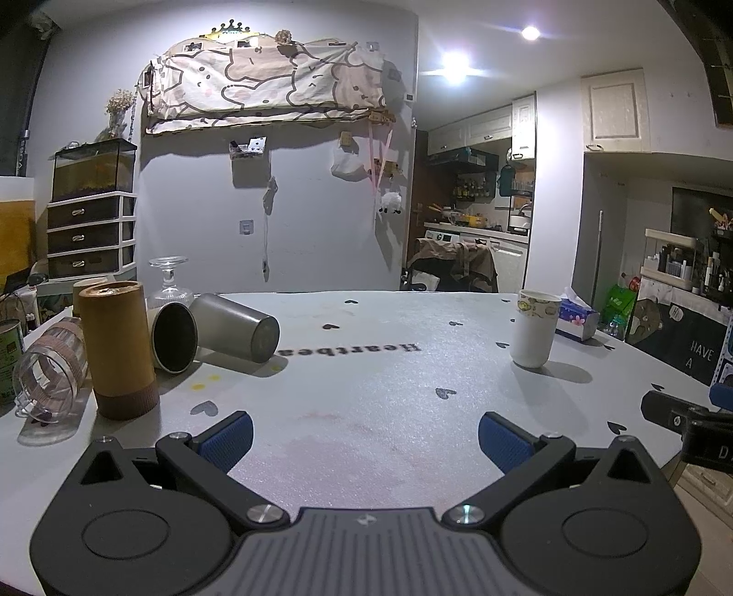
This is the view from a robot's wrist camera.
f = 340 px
[INFO] the point at (181, 383) or the point at (433, 470) in front: the point at (433, 470)
[INFO] more distant: the point at (430, 486) or the point at (318, 443): the point at (318, 443)
[INFO] nearer the camera, the point at (494, 122) or the point at (351, 167): the point at (351, 167)
[INFO] the point at (146, 495) observed depth: 0.058 m
